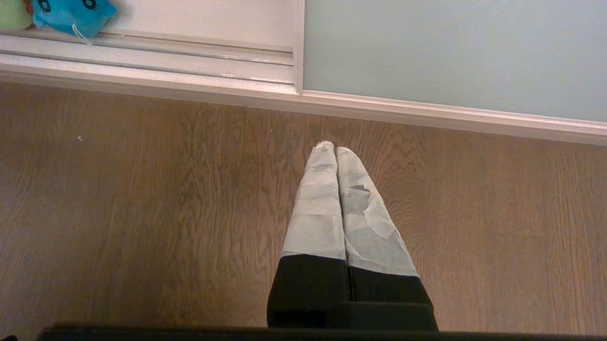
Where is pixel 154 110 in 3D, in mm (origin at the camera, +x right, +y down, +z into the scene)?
(-336, -134, 675)

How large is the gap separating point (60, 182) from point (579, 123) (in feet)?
3.590

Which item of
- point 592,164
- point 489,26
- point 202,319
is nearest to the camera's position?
point 489,26

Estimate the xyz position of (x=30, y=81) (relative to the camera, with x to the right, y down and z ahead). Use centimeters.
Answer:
(-60.2, -19.6, 65.9)

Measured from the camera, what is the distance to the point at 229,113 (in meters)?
0.680

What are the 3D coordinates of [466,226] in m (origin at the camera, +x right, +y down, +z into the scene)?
(0.359, 0.124, 0.671)

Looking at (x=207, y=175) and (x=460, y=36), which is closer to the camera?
(x=460, y=36)

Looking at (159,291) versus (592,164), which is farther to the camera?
(592,164)

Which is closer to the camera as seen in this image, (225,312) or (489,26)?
(489,26)

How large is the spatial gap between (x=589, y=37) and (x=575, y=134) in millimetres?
379

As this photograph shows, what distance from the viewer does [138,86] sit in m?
0.649

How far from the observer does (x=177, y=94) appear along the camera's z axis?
66.0 centimetres

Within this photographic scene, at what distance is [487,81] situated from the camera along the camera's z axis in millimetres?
501

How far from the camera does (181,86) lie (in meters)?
0.629

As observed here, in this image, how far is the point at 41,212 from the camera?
24.61 inches

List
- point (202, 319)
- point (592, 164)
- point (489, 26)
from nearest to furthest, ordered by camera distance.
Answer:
1. point (489, 26)
2. point (202, 319)
3. point (592, 164)

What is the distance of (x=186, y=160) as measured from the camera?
0.659m

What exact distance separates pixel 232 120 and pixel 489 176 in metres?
0.599

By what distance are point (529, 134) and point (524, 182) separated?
11.1 centimetres

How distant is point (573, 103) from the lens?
55.5cm

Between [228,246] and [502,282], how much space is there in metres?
0.600

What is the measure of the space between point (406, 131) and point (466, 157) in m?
0.150

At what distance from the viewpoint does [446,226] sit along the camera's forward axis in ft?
2.192
